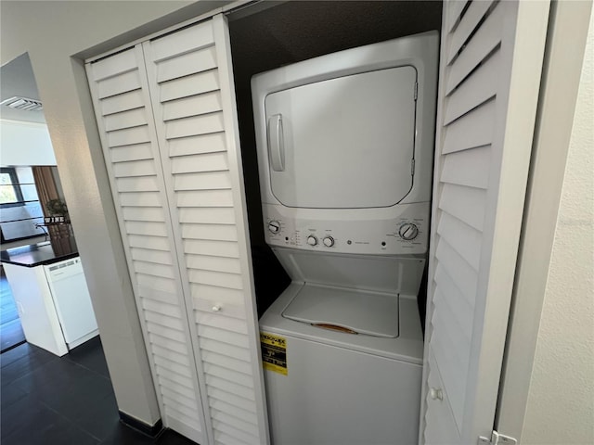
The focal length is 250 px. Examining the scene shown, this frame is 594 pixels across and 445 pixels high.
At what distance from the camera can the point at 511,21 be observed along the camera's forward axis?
34 centimetres

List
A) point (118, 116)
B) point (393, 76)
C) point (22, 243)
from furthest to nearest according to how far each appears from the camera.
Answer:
point (22, 243) > point (118, 116) > point (393, 76)

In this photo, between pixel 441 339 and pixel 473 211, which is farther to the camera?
pixel 441 339

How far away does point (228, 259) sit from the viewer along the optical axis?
1071 mm

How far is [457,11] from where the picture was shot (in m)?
0.54

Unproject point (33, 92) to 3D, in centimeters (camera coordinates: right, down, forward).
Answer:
(-285, -141, 268)

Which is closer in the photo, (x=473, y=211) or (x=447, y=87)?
(x=473, y=211)

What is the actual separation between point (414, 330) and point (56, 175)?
7.53 meters

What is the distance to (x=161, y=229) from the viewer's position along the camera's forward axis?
1183 millimetres

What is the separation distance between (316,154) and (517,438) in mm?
943

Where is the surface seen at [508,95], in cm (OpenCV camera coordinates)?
(30, -18, 36)

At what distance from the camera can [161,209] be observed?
3.76 feet

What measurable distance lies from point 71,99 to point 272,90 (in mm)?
943

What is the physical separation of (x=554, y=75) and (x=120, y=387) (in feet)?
7.65

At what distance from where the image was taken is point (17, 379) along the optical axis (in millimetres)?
2080

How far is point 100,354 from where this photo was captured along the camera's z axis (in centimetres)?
232

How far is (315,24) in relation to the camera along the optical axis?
1.18 meters

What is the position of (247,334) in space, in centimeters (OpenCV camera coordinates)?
(-23, 51, 112)

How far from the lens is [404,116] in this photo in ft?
2.91

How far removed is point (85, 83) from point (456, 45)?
4.86 feet

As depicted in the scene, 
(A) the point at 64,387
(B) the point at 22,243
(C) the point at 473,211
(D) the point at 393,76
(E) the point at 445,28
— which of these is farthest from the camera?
(B) the point at 22,243

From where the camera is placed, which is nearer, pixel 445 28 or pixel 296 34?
pixel 445 28

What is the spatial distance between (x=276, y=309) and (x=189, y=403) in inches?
32.1
